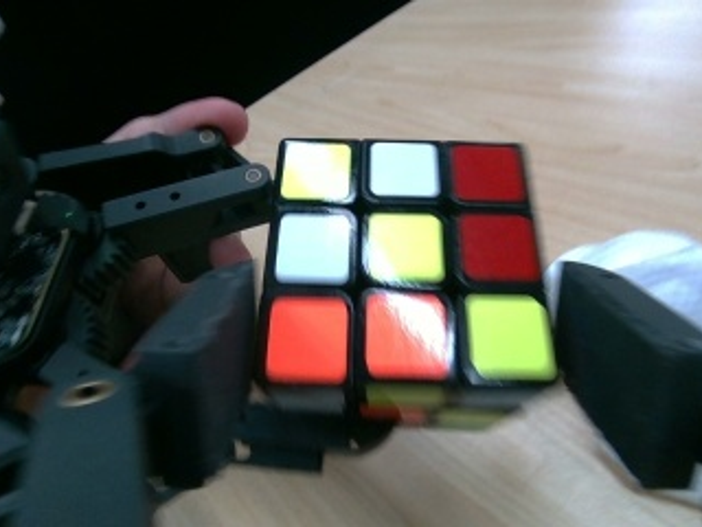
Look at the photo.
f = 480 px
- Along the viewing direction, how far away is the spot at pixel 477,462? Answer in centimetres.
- Around 17.8 centimetres.
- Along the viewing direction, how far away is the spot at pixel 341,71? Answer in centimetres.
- Around 51.2 centimetres.
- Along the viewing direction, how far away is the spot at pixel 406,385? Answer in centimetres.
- Around 9.5 centimetres.
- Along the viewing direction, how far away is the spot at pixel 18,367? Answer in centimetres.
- Around 12.0 centimetres.
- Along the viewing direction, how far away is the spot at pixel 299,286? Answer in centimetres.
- Around 9.4 centimetres.
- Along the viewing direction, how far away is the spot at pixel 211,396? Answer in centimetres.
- Around 7.0 centimetres.
